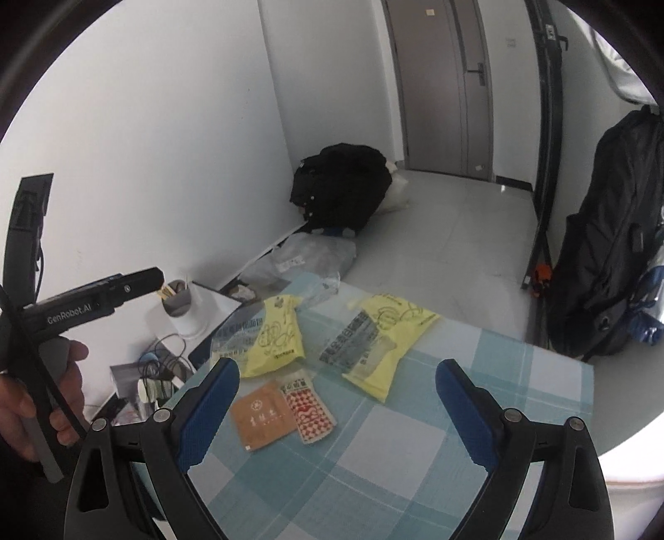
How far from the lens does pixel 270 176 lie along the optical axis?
1083 millimetres

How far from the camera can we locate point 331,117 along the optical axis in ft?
4.328

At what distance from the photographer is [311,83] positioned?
108.7cm

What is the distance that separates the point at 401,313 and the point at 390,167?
1.394 metres

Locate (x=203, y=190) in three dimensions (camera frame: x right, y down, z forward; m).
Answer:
(-0.522, -0.379, 0.836)

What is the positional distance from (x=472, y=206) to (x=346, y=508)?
5.742ft

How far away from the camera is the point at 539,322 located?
27.49 inches

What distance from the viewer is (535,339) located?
661 mm

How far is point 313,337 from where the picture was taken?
30.4 centimetres

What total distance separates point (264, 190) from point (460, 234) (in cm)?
101.5

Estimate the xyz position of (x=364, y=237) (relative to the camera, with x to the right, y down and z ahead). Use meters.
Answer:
(0.135, -0.266, 1.305)

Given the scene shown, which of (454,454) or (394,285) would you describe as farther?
(394,285)

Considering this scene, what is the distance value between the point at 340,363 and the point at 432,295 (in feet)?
2.501

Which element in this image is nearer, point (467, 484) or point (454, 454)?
point (467, 484)

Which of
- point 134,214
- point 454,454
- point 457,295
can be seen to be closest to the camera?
point 454,454

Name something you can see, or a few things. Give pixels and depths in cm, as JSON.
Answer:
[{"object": "red checked sachet", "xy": [309, 409], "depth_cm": 22.9}, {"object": "checked tabletop", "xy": [415, 449], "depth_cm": 18.7}, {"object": "brown sachet", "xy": [262, 416], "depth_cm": 23.0}]

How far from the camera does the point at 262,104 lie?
89.0 cm

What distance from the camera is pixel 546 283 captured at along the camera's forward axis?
755mm
